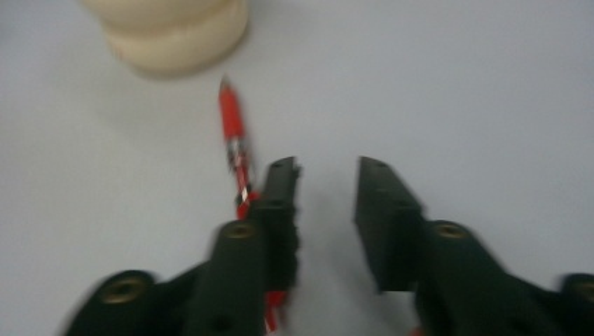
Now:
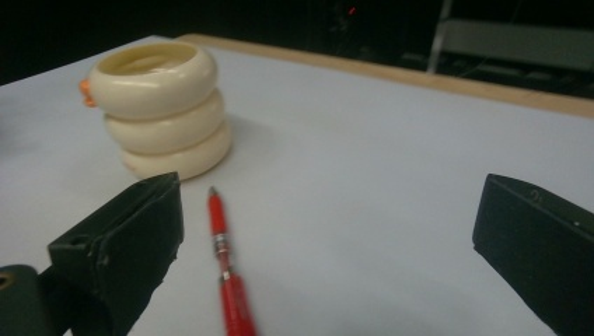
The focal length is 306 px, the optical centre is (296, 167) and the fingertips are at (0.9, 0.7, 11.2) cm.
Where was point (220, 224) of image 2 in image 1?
[234, 125]
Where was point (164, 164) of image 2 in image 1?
[161, 49]
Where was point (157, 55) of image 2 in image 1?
out of view
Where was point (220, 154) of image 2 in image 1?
[234, 35]
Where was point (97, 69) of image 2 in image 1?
out of view
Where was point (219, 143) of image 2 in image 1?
[231, 20]
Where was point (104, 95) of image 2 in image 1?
out of view
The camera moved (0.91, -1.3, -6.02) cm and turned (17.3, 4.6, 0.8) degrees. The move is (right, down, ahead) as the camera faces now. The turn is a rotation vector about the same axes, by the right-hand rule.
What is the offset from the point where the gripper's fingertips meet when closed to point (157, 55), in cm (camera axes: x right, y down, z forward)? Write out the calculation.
Same point in image 1: out of view, so can't triangulate
Estimated depth ~ 28.4 cm
Right of the camera ~ -13.0 cm
Down from the camera ~ -10.6 cm
Offset = (right, down, depth) - fingertips = (-13.0, -10.6, 28.4) - (0.9, 0.7, 11.2) = (-13.9, -11.3, 17.2) cm
Between the fingers? no
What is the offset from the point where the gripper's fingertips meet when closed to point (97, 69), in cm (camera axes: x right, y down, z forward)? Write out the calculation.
Same point in image 1: out of view, so can't triangulate
Estimated depth ~ 23.3 cm
Right of the camera ~ -15.4 cm
Down from the camera ~ -7.6 cm
Offset = (right, down, depth) - fingertips = (-15.4, -7.6, 23.3) - (0.9, 0.7, 11.2) = (-16.3, -8.3, 12.1) cm
Between the fingers? no
